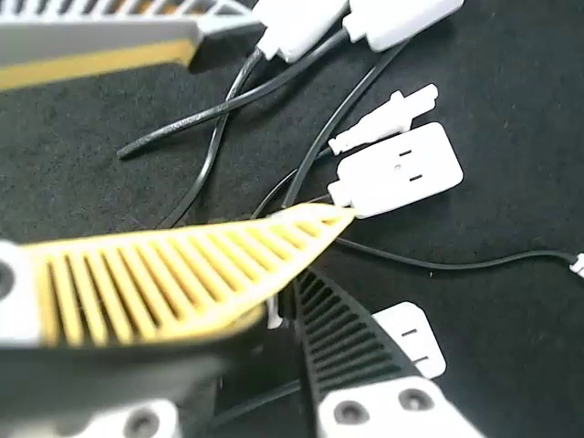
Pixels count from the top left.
Q: Measure how much further back the point at (58, 119) is relative to the point at (360, 339).
A) 117 millimeters B) 221 millimeters
A: A
Q: Let me know the depth of the point at (245, 122).
A) 97 millimeters B) 206 millimeters
A: B
Q: The point at (519, 64) farther than the point at (248, 304) by?
A) 261 millimeters B) 66 millimeters C) 132 millimeters
A: C
Q: Find the depth of the point at (401, 401).
A) 136 millimeters B) 42 millimeters C) 244 millimeters D) 76 millimeters
A: D
Q: Tell me the distance from the viewpoint to the point at (343, 359).
A) 170 millimeters B) 88 millimeters
A: B
